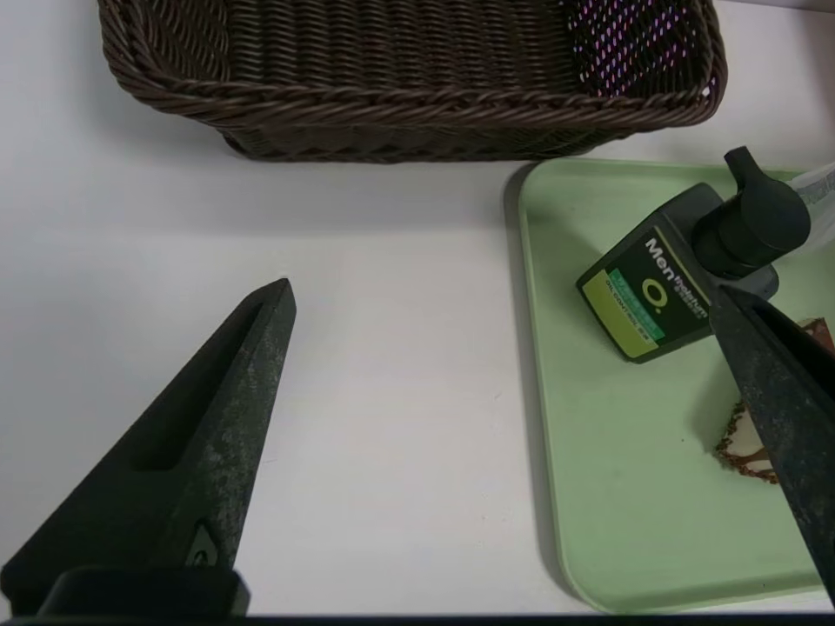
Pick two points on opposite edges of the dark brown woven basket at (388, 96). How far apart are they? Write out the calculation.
True size ≈ 28.6 cm
Edges: (117, 82), (726, 82)
Size in the image = 726 − 117 = 609 px
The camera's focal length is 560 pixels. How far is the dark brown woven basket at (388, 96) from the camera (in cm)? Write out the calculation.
Depth = focal length × true size / size in the image = 560 × 28.6 / 609 = 26.3 cm
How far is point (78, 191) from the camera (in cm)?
30.9
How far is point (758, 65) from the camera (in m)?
0.445
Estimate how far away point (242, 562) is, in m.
0.269
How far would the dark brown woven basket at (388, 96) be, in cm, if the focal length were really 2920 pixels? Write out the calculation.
Depth = focal length × true size / size in the image = 2920 × 28.6 / 609 = 137.1 cm
